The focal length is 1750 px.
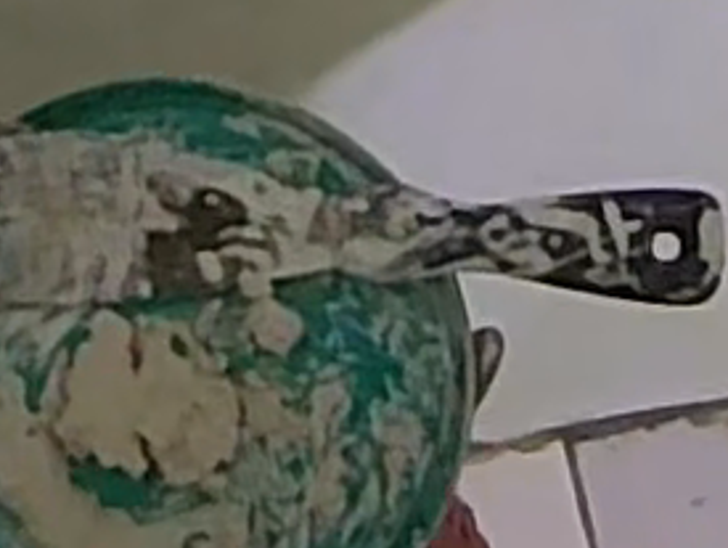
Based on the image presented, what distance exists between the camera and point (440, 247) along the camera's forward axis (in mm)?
462

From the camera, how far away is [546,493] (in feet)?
4.90

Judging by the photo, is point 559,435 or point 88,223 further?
point 559,435

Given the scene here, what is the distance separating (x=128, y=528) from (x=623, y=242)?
0.15 metres

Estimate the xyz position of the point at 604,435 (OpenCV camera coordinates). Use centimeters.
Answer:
(20.8, 13.9, 151.1)

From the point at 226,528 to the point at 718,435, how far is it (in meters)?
1.11

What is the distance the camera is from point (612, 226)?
1.509 feet

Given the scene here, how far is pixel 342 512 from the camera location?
0.46 metres

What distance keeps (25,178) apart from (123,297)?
4.2 cm

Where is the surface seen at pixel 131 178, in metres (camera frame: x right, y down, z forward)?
(-0.062, -0.025, 0.469)

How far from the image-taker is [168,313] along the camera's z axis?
18.30 inches

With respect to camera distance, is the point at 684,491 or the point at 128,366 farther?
the point at 684,491

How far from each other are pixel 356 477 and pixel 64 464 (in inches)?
3.04

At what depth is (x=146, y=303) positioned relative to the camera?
1.526 ft

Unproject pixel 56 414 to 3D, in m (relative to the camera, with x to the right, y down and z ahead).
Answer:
(-0.081, 0.037, 0.460)

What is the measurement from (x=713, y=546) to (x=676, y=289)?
107.5 cm

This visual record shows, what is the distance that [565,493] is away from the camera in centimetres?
149.5

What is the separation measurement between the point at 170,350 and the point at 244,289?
0.085 feet

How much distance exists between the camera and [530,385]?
1475mm

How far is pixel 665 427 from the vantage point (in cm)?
152.2

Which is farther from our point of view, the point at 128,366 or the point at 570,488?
the point at 570,488
